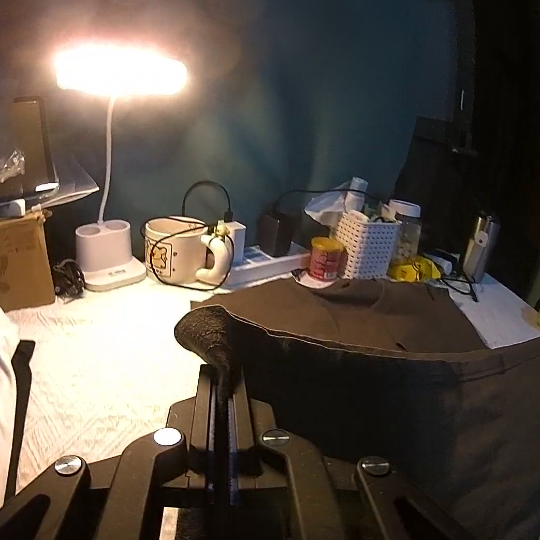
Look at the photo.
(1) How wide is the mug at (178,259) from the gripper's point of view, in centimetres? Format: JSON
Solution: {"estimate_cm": 13.1}
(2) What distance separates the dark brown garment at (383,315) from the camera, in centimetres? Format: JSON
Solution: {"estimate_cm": 43.5}
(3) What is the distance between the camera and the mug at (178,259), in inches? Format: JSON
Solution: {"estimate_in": 18.2}
